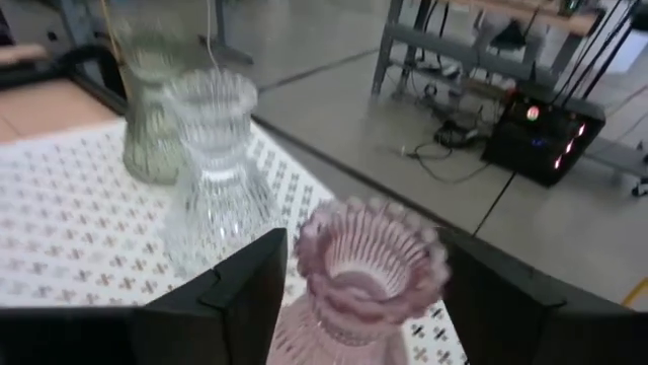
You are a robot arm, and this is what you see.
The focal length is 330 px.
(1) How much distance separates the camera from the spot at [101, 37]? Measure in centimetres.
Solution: 293.5 centimetres
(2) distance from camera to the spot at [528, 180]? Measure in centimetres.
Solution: 202.4 centimetres
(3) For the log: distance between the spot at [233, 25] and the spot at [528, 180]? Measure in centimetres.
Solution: 339.6 centimetres
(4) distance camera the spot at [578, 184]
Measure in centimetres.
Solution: 206.8 centimetres
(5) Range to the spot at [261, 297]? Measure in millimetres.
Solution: 79 millimetres
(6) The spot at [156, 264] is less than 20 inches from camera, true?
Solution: yes
